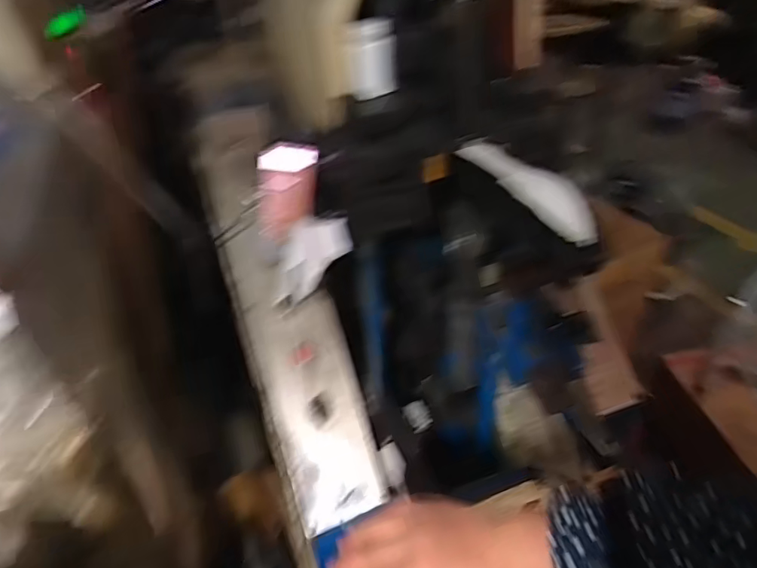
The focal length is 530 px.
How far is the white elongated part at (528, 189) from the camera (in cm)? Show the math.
Endpoints: (470, 141), (597, 240)
Actual size ≈ 19.6 cm
Apparent size = √((597 - 470)² + (240 - 141)²) = 161 px
Depth = focal length × actual size / apparent size = 530 × 19.6 / 161 = 64.5 cm
